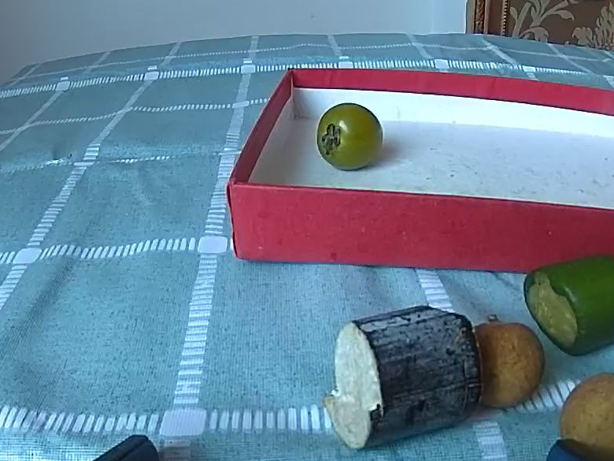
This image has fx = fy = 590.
**how far away is the green tomato at (351, 136) from the camera in this shot
Measure in inches. Number only.**
11.4

**How wide should I open the fingers to get around the green tomato at (351, 136) in inches? Number only.**
1.3

